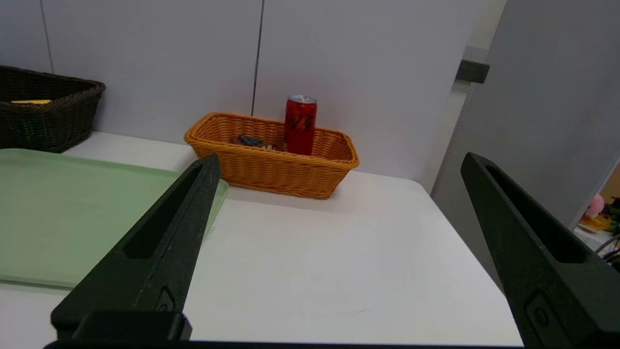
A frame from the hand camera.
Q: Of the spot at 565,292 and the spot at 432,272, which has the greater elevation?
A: The spot at 565,292.
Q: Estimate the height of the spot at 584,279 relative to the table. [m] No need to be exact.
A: 0.23 metres.
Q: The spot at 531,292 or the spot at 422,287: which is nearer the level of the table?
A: The spot at 422,287.
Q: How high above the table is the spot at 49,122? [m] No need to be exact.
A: 0.06 metres.
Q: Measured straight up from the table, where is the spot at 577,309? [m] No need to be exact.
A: 0.23 metres.
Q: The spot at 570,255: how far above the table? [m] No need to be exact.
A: 0.23 metres.
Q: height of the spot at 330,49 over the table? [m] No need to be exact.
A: 0.24 metres.
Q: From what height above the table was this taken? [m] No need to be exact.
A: 0.27 metres.
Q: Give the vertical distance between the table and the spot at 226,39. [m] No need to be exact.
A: 0.22 metres.
